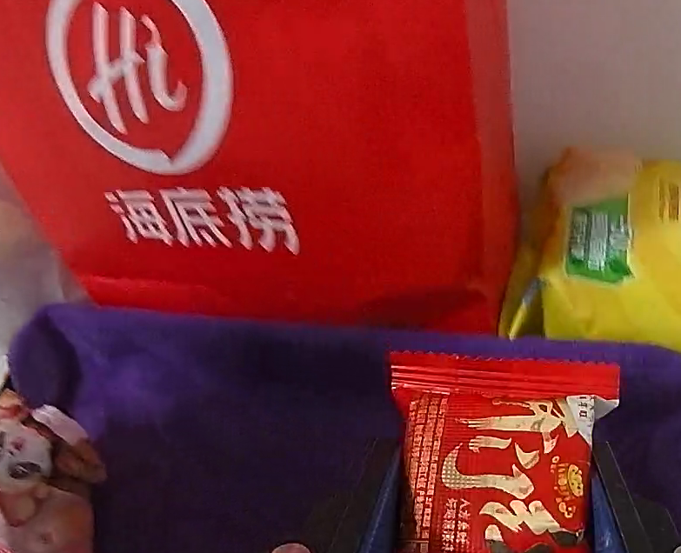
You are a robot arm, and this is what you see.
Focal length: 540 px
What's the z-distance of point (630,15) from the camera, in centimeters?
20.4cm
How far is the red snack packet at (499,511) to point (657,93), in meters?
0.231m
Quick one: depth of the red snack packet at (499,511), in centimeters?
9.1cm
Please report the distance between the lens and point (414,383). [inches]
4.6in
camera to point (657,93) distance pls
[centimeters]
22.4cm
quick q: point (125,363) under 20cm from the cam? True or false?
false
